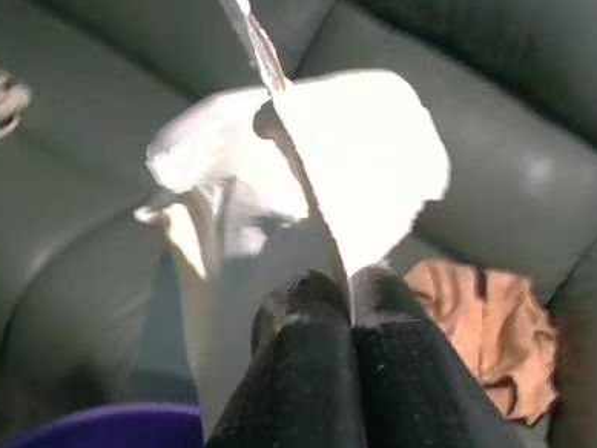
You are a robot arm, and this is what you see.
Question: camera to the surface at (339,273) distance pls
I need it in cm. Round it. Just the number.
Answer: 10

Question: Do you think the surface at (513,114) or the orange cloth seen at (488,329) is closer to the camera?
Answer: orange cloth seen at (488,329)

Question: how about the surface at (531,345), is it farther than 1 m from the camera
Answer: No

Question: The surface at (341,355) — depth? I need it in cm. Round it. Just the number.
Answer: 7

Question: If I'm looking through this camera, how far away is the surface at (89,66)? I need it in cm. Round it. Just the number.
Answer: 91

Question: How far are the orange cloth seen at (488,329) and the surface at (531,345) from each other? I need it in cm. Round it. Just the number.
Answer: 5

